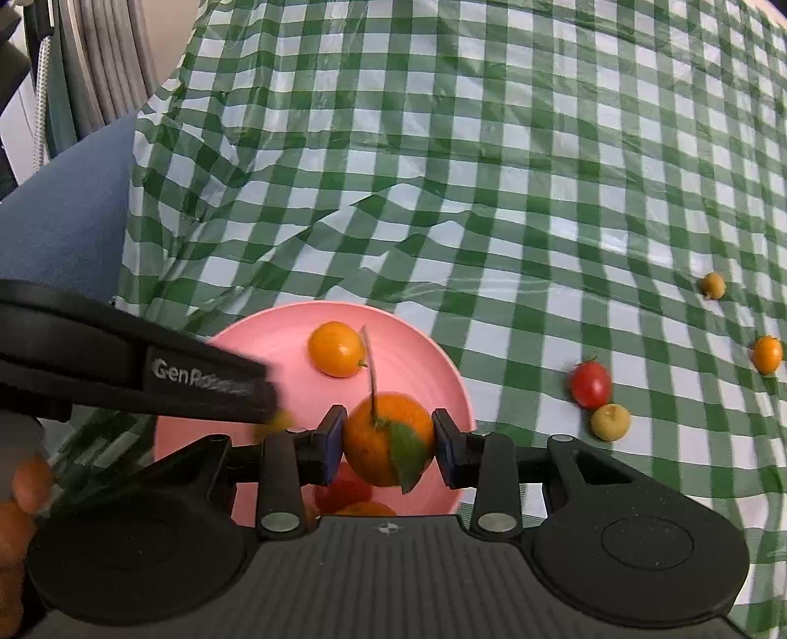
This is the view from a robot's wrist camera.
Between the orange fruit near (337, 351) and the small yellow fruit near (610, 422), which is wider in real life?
The orange fruit.
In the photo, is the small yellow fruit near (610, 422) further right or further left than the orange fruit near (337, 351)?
Right.
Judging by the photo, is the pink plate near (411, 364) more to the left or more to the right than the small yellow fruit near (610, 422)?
Left.
